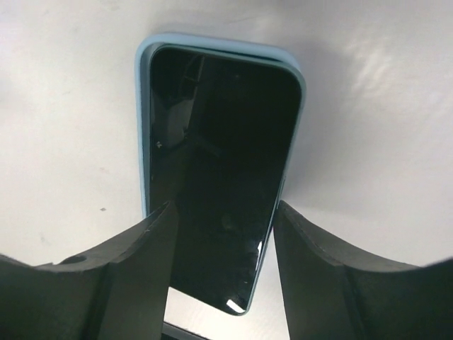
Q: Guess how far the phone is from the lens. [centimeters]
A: 12.3
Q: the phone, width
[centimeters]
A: 7.1
